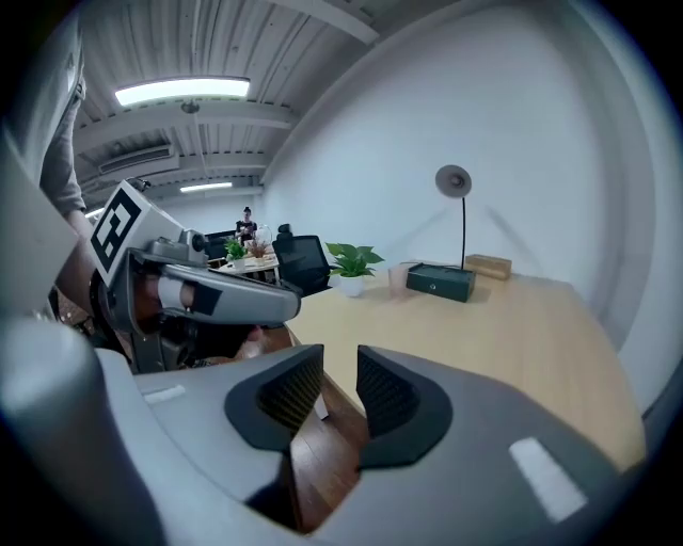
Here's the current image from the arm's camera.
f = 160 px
Next, the distance between the spot at pixel (463, 201) and the spot at pixel (305, 195). Give it in cm. No need to be exact.
197 cm

distance from camera to the spot at pixel (348, 327) in cm? No need to be exact.
42 cm

the spot at pixel (426, 218) further from lens than the spot at pixel (410, 287)
yes

Give the depth of the spot at pixel (463, 201) relative to the camera. Give it in cm. No need to be exact.
60 cm

Which of the spot at pixel (305, 195) or the spot at pixel (342, 181) is the shorter distance from the camera?
the spot at pixel (342, 181)

What's the range from the camera to the spot at pixel (302, 363) in cm? No need to be exact.
8 cm

